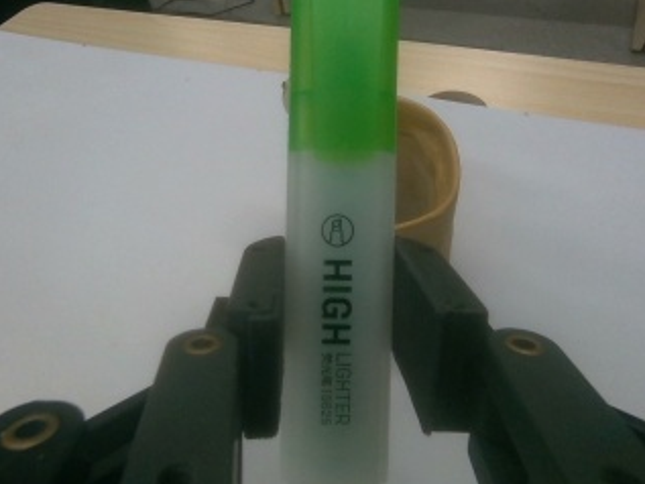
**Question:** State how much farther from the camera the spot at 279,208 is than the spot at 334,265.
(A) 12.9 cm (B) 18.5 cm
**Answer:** (B) 18.5 cm

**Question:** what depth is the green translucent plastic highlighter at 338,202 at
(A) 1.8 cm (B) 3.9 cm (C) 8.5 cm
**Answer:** (C) 8.5 cm

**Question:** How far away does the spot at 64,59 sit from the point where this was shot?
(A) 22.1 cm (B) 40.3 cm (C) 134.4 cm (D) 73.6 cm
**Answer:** (B) 40.3 cm

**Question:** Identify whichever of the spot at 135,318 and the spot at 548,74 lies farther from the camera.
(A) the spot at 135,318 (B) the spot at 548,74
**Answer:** (B) the spot at 548,74

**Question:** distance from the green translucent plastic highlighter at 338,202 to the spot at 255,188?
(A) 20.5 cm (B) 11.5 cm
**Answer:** (A) 20.5 cm

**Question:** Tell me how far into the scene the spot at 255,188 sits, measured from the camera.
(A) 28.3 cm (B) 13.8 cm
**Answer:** (A) 28.3 cm

